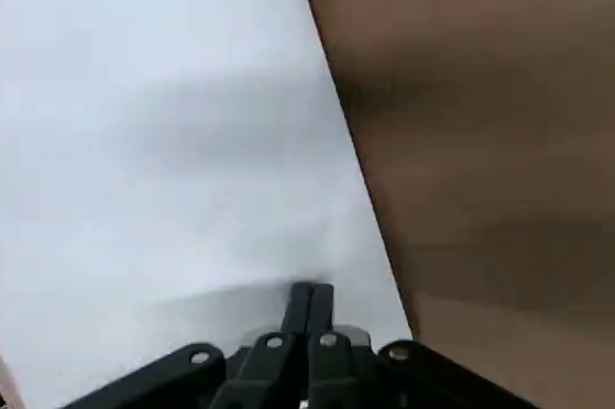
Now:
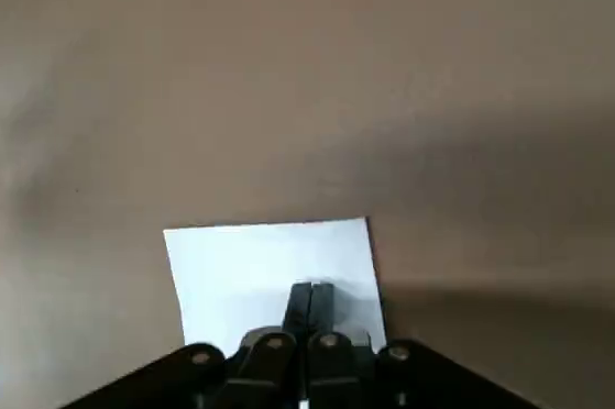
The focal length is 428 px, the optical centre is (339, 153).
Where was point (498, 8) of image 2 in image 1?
out of view
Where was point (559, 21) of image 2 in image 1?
out of view
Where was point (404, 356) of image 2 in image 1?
on the gripper
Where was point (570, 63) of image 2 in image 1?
out of view
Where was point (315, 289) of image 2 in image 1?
on the gripper
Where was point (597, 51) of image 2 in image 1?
out of view
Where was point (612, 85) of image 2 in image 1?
out of view
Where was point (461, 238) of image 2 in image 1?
out of view
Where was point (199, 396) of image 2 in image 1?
on the gripper
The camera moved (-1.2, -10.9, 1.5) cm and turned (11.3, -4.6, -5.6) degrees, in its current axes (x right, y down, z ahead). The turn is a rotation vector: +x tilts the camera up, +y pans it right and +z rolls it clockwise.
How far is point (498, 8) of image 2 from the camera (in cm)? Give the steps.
Same point in image 1: out of view, so can't triangulate
Depth by eye ~ 11.7 cm
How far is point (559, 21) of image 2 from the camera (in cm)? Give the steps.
Same point in image 1: out of view, so can't triangulate
Depth by eye ~ 10.8 cm
